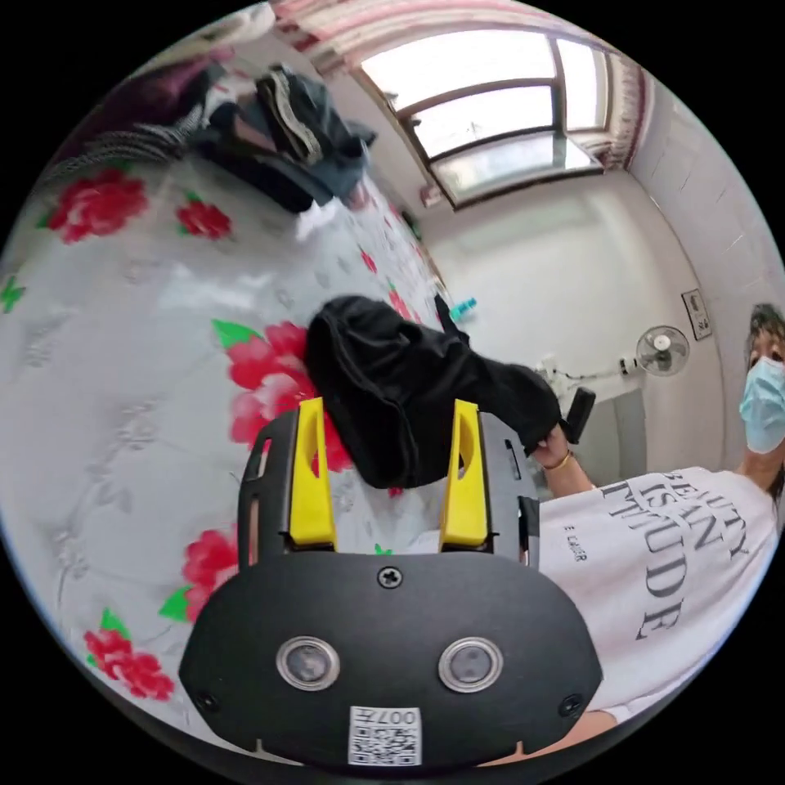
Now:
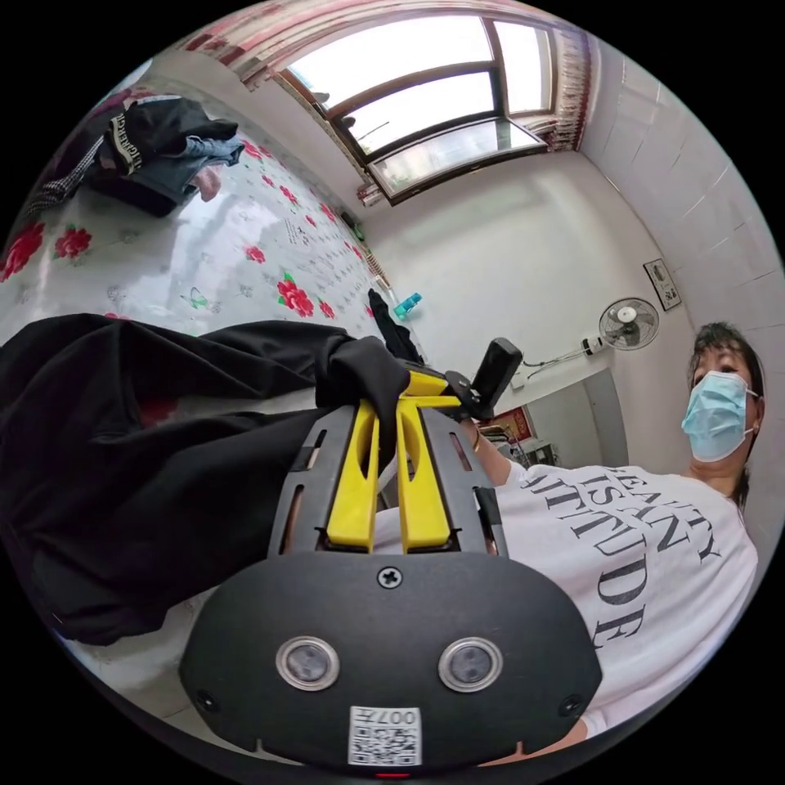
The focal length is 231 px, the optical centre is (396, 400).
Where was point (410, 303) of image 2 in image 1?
[464, 307]
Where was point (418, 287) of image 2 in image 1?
[473, 292]
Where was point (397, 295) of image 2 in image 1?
[452, 297]
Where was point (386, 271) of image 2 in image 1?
[443, 272]
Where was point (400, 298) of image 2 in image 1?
[455, 301]
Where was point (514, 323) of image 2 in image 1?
[559, 336]
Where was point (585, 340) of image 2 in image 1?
[622, 360]
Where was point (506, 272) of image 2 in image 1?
[556, 287]
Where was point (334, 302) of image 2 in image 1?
[418, 308]
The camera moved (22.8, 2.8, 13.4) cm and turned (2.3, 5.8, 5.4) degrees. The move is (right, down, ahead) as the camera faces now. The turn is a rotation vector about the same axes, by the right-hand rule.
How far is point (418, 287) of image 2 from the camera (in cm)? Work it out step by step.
In image 1: (473, 292)
Lens distortion: too large to triangulate
Estimated depth ~ 197.5 cm
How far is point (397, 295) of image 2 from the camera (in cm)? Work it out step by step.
In image 1: (452, 297)
Lens distortion: too large to triangulate
Estimated depth ~ 204.0 cm
